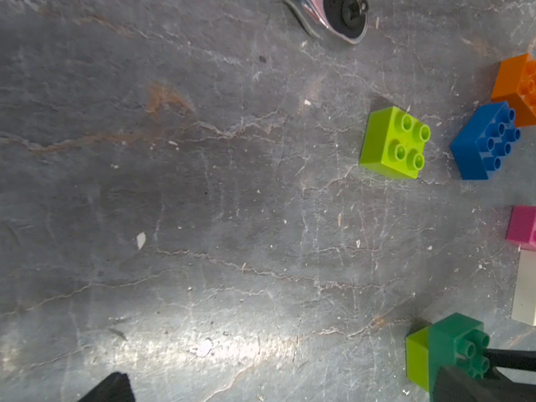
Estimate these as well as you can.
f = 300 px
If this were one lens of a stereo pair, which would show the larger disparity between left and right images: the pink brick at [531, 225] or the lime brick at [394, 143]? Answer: The lime brick
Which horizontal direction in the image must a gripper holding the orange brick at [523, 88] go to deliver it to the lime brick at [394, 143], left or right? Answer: Left
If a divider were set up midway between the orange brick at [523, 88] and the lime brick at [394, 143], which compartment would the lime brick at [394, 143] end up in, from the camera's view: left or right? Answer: Left
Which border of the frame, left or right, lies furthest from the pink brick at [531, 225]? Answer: Left
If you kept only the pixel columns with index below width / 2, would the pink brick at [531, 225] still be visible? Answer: No
